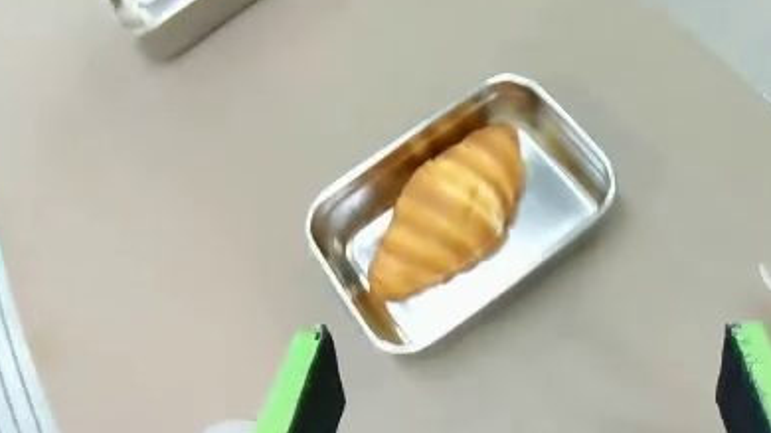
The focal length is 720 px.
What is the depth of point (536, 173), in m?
0.506
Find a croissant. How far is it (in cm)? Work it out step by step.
Pixel: (459, 202)
Edges: (370, 267), (522, 165)
Size in pixels = √((522 - 370)² + (267 - 165)²) = 183 px
Actual size ≈ 12.4 cm
Depth = focal length · actual size / size in pixels = 720 · 12.4 / 183 = 48.8 cm
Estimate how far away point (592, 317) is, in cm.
45.2
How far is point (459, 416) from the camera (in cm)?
43.4
